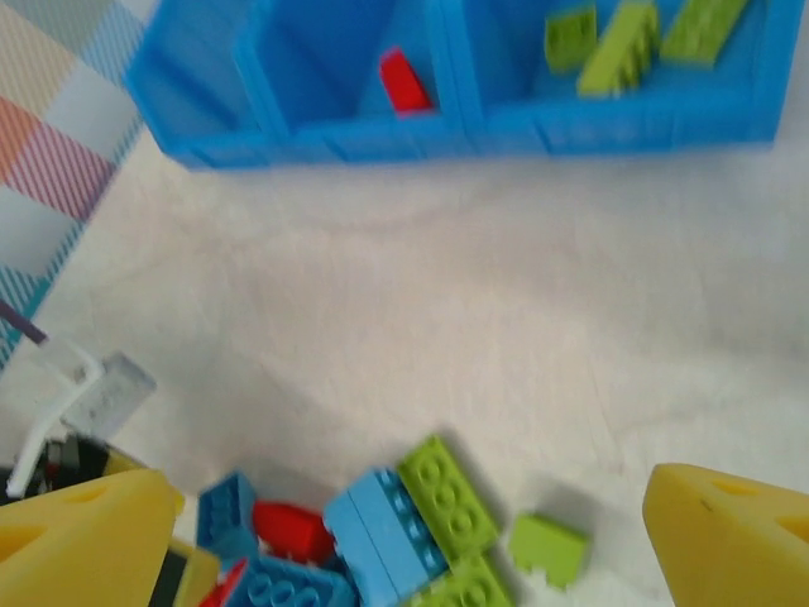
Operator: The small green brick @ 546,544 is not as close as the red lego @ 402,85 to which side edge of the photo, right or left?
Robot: left
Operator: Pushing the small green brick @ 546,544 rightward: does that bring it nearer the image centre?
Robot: no
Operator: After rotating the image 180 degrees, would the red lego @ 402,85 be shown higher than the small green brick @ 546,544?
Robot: no
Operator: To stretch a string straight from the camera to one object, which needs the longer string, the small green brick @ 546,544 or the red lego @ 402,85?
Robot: the red lego
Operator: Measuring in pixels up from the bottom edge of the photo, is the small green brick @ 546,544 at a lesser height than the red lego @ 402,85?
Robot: yes
